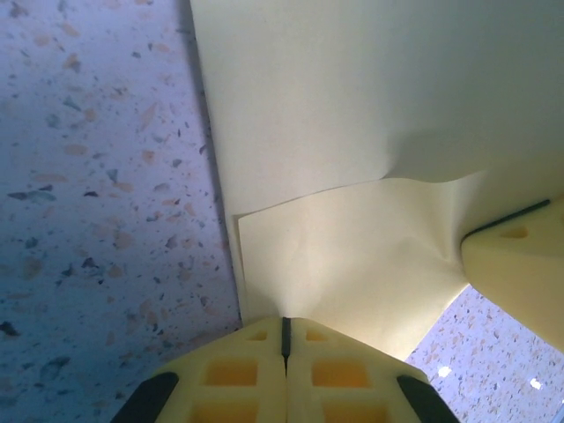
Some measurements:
> Check whether the paper at (331, 94) sits less than 100 mm away from the jaw tips. Reply YES or NO.
YES
